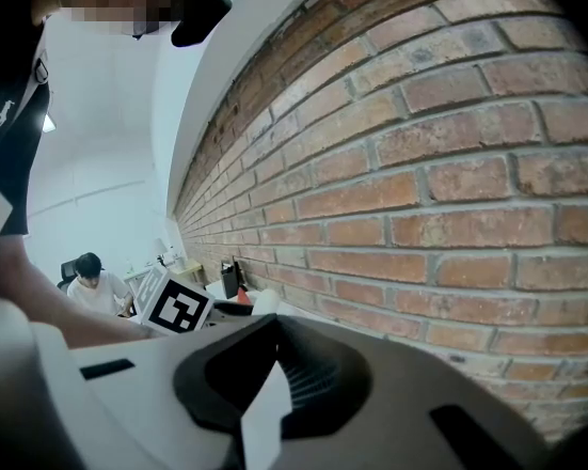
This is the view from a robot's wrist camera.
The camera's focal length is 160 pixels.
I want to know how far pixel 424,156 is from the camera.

Roughly 16.7 cm.

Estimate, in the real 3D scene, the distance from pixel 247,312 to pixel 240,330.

Roughly 21.8 cm.

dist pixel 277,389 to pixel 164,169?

Roughly 130.6 cm.

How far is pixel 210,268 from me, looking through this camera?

Roughly 109.2 cm.

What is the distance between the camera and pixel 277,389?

Roughly 23.0 cm.

